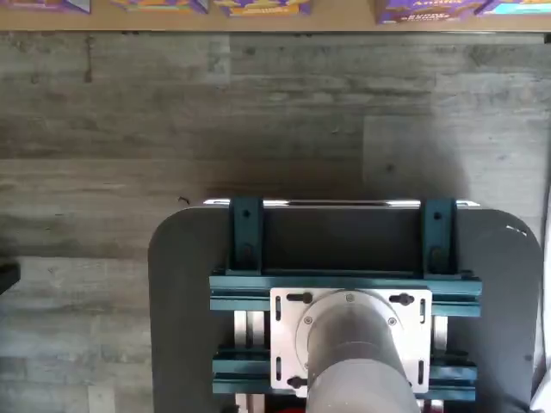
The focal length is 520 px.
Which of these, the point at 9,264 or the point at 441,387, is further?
the point at 9,264

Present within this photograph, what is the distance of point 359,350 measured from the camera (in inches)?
18.72

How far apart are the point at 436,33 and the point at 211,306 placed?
62.8 cm

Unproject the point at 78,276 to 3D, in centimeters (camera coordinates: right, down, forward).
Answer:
(-41.4, 12.3, 105.9)

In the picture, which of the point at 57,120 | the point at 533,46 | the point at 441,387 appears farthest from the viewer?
the point at 57,120

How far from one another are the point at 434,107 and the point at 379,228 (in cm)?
38.4

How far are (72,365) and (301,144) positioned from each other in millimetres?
665

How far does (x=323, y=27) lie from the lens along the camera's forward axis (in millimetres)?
866

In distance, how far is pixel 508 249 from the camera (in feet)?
2.170

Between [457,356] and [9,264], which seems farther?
[9,264]

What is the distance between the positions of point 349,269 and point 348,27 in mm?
427

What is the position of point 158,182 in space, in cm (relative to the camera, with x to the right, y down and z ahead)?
(-24.1, -6.4, 101.0)

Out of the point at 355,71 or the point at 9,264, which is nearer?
the point at 355,71

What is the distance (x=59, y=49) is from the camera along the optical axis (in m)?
0.978

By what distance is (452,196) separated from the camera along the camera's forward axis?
972 millimetres

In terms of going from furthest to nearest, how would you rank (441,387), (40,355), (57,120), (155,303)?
(40,355)
(57,120)
(155,303)
(441,387)

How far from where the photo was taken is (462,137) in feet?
3.118

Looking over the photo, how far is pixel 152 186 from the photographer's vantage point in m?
1.012

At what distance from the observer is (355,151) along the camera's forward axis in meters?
0.971

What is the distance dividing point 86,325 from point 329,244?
0.648 m

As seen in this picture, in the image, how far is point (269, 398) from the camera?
0.683m

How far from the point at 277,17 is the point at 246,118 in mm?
193

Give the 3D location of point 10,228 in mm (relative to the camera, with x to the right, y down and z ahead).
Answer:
(-547, 25, 1051)
